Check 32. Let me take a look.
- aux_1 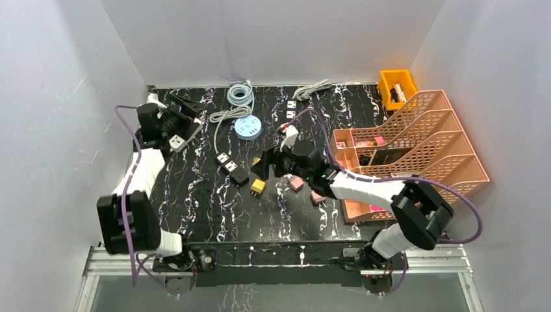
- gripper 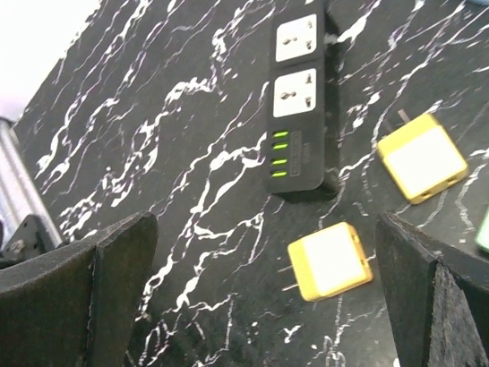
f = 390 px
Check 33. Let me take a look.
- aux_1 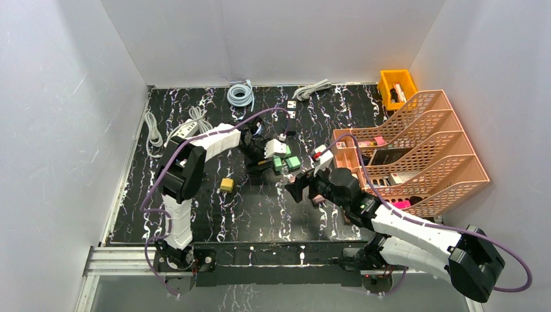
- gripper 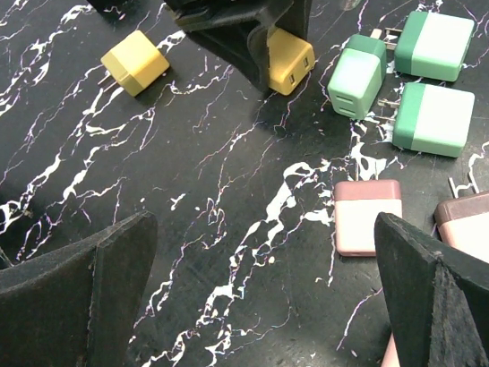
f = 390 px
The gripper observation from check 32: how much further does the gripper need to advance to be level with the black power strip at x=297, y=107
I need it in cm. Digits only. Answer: 14.4
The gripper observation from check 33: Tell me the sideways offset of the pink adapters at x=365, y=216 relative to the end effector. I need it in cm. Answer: right 5.9
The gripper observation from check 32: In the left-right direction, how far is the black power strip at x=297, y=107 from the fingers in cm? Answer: right 2.0
